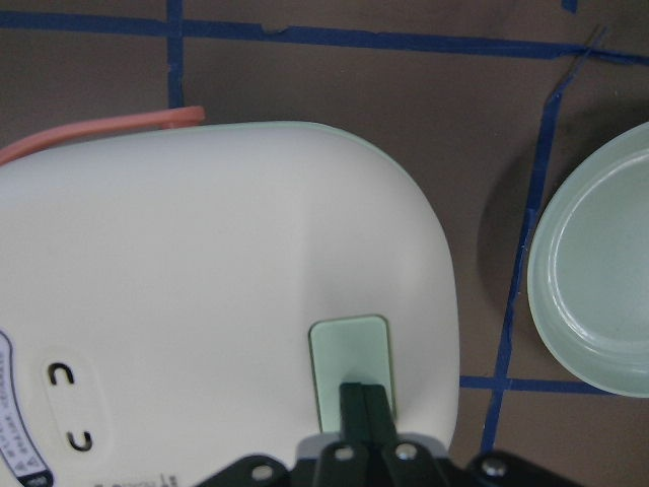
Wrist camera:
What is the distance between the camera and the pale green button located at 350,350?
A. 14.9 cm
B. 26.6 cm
A.
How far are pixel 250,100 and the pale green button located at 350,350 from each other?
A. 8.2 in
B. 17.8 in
A.
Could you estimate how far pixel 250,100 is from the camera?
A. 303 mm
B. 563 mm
A.
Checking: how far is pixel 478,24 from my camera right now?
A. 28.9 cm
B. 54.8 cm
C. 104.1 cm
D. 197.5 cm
A.
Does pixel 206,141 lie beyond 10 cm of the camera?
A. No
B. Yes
B.
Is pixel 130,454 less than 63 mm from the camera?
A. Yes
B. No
B.
